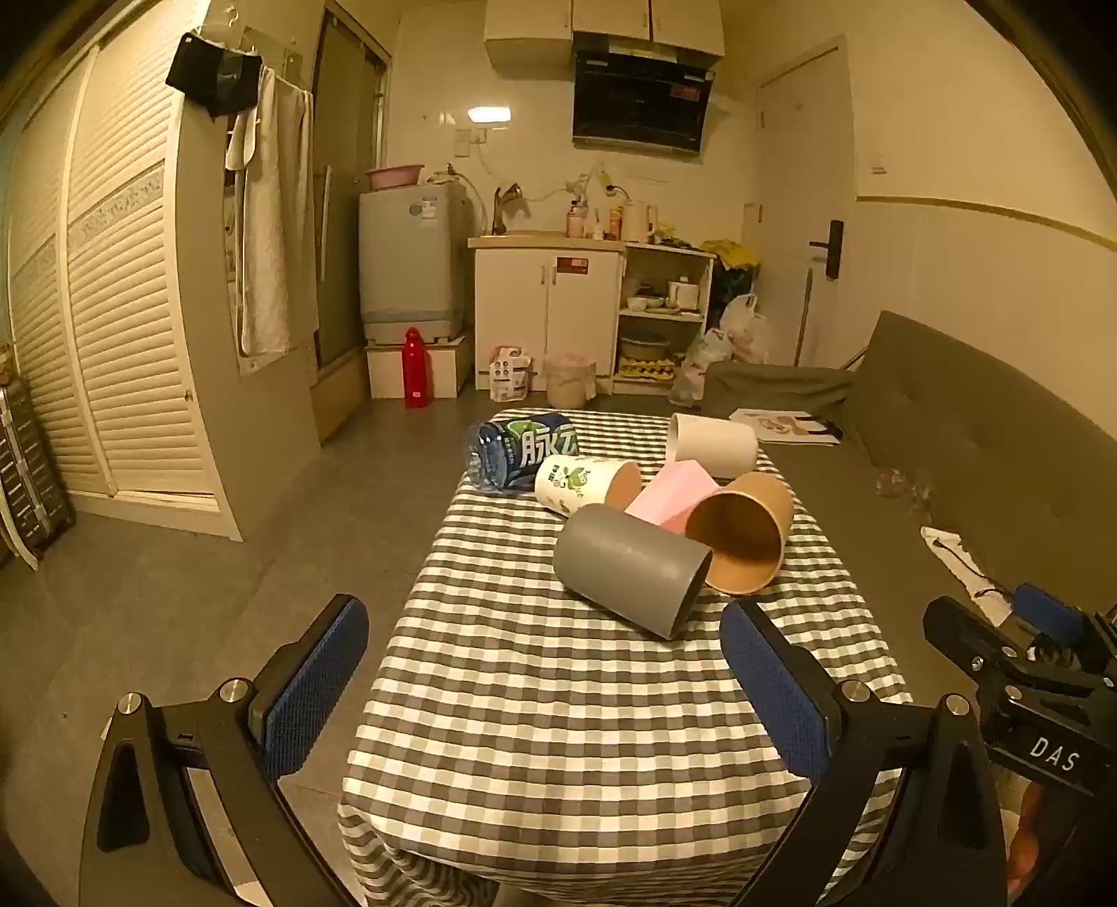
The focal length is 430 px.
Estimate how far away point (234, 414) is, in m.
1.009
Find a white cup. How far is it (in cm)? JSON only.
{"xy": [713, 444], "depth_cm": 44.8}
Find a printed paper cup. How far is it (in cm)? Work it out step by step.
Pixel: (587, 485)
Edge pixels: (534, 484), (640, 489)
Span in pixels = √((640 − 534)² + (489 − 484)²) = 106 px
Real span ≈ 9.7 cm
Distance = focal length × real span / span in pixels = 430 × 9.7 / 106 = 39.3 cm
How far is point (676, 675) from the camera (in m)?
0.253
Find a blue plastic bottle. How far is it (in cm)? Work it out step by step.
Pixel: (517, 451)
Edge pixels: (468, 463), (578, 442)
Span in pixels = √((578 − 468)² + (463 − 442)²) = 112 px
Real span ≈ 11.6 cm
Distance = focal length × real span / span in pixels = 430 × 11.6 / 112 = 44.5 cm
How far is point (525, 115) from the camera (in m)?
1.752
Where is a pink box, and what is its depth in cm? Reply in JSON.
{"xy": [674, 496], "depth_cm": 34.6}
